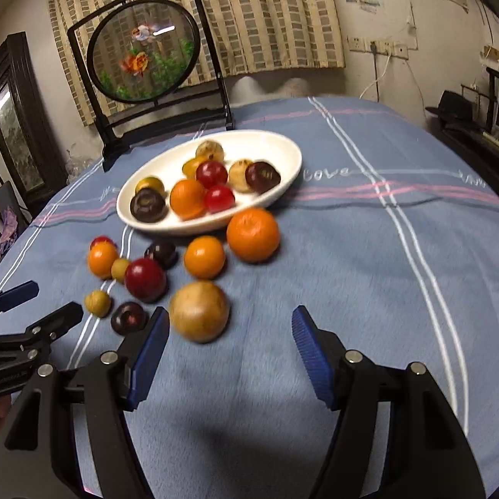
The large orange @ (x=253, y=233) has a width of 1.7 inches.
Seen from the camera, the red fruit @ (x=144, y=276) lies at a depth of 7.4 inches.
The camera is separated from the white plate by 13.9 inches.
